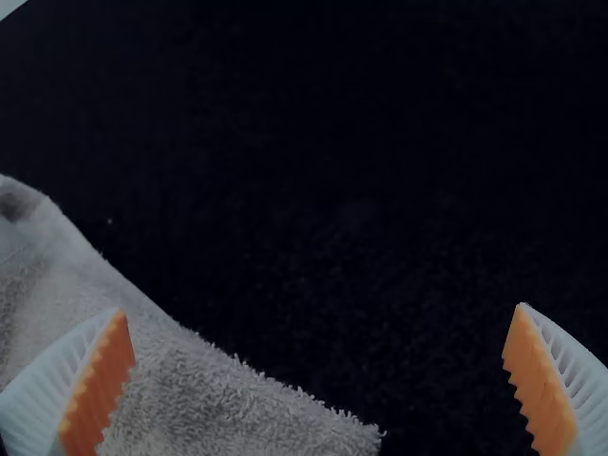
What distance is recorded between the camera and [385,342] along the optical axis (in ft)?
0.534

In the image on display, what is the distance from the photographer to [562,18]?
26.1 centimetres

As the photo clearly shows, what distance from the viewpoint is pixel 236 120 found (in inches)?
8.96

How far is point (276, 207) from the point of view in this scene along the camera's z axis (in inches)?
7.77

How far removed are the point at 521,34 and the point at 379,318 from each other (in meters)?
0.188

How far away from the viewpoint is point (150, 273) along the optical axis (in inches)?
7.34

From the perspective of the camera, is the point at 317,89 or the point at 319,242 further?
the point at 317,89

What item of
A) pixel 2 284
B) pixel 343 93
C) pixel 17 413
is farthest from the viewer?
pixel 343 93

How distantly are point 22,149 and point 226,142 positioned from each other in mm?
122

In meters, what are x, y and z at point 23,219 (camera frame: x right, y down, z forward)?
(-0.115, -0.007, 0.181)

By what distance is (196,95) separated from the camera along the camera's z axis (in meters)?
0.242

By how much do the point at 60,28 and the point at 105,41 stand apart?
7.0 cm

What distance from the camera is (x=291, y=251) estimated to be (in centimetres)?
18.6

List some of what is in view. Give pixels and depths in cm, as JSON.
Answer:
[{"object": "towel", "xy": [200, 389], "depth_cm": 15.0}]

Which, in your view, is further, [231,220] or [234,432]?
[231,220]

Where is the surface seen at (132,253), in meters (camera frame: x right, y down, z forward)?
(-0.069, 0.006, 0.192)

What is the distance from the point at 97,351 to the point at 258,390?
2.40 inches

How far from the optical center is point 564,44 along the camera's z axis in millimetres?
245
